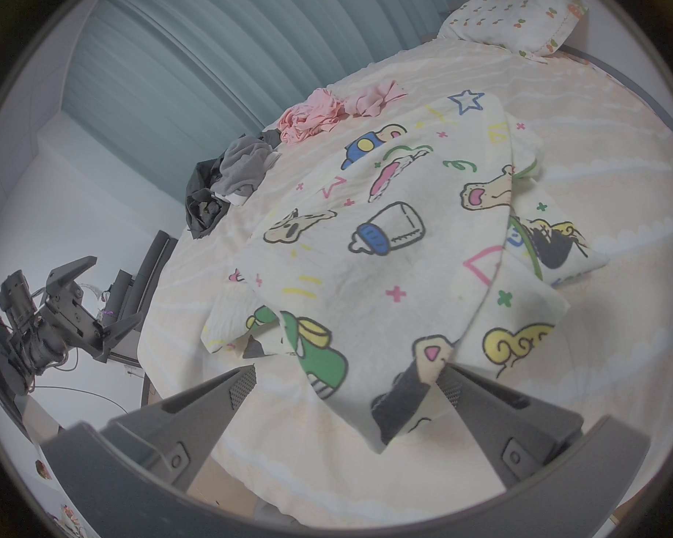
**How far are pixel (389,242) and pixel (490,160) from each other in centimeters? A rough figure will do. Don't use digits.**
nine centimetres

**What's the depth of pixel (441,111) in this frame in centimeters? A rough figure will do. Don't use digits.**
eleven centimetres

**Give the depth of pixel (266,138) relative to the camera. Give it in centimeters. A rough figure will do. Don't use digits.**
fifty-four centimetres

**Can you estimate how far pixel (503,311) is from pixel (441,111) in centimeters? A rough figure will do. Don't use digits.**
fifteen centimetres

